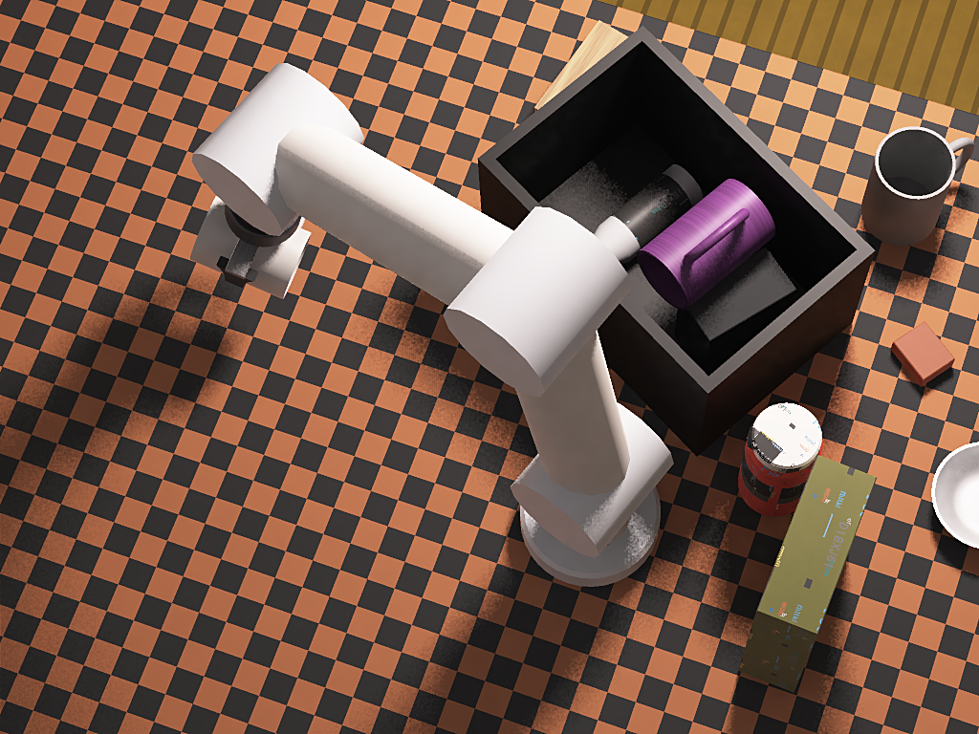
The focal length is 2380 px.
How far does the bottle at (649,213) lie from the point of view of this shot?
A. 7.3ft B. 3.8ft
Answer: A
Depth estimate for the box at (806,572), please.
A. 3.3ft B. 6.4ft C. 1.8ft
Answer: B
Find the distance between the jar at (778,459) and the camera.
A. 13.2ft B. 6.7ft
Answer: B
